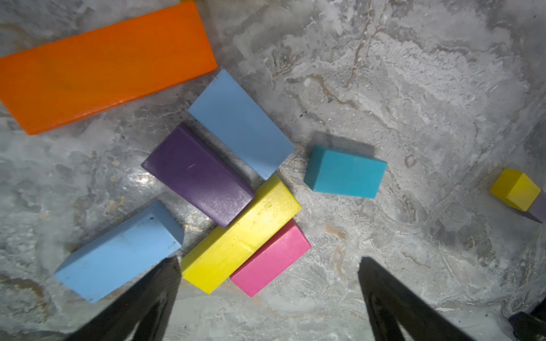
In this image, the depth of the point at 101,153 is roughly 11 cm.
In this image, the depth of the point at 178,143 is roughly 10 cm.
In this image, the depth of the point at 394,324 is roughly 8 cm.
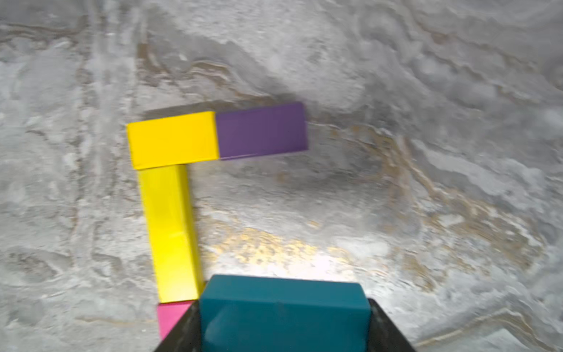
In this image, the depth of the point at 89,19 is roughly 18 cm.
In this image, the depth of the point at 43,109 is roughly 19 cm.
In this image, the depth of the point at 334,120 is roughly 18 cm.
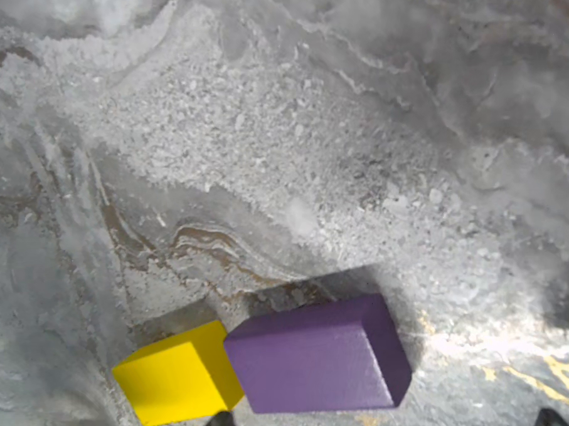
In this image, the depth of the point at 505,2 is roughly 9 cm.
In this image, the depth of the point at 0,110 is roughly 22 cm.
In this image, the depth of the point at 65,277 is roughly 24 cm.
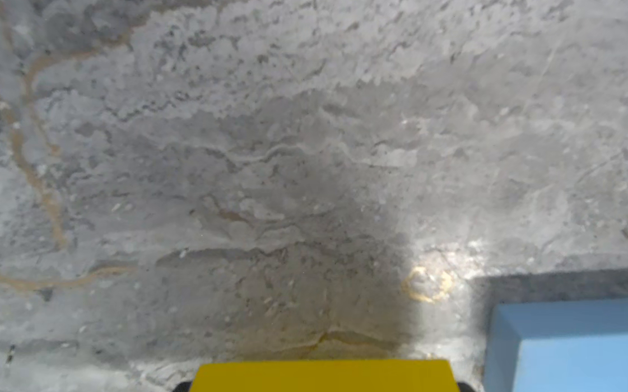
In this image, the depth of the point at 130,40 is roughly 9 cm.
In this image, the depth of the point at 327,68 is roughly 9 cm.
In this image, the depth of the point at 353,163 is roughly 9 cm.
